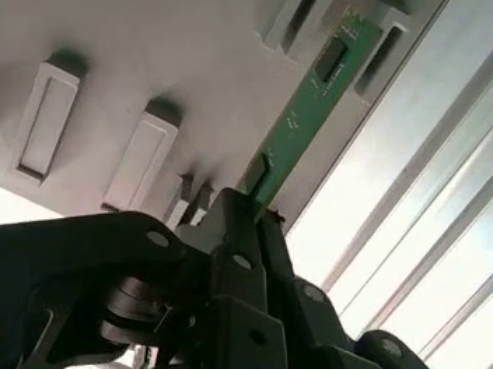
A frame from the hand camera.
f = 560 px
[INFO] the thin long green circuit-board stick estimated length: 58 millimeters
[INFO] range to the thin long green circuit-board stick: 161 millimeters
